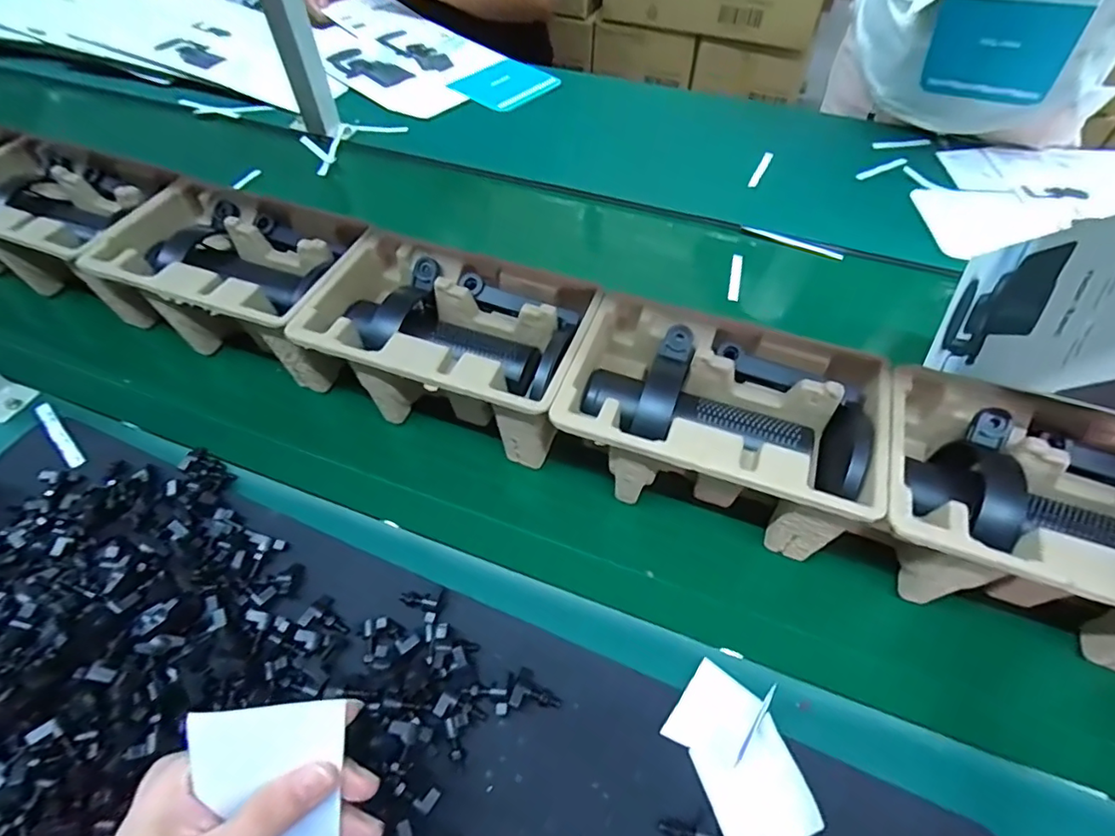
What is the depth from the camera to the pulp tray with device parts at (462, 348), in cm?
48.3
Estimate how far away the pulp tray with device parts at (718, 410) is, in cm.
43.5
